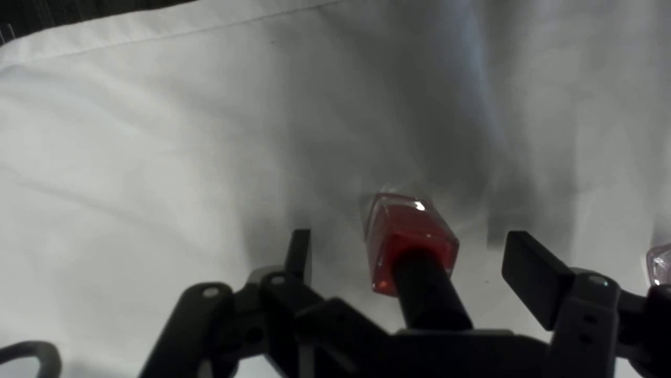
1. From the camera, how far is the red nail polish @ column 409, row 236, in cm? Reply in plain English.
Along the camera's viewing axis, the red nail polish @ column 409, row 236 is 13.5 cm out.
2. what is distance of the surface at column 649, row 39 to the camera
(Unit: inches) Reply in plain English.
Along the camera's viewing axis, the surface at column 649, row 39 is 6.0 in out.
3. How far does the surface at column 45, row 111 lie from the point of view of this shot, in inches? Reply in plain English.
Along the camera's viewing axis, the surface at column 45, row 111 is 6.4 in out.
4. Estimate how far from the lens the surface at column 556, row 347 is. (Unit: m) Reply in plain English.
Seen from the camera, the surface at column 556, row 347 lies at a depth of 0.082 m.
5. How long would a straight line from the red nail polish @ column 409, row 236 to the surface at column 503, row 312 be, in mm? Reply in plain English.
Measured in 3D, the distance from the red nail polish @ column 409, row 236 to the surface at column 503, row 312 is 90 mm.
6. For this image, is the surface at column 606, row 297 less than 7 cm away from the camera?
no
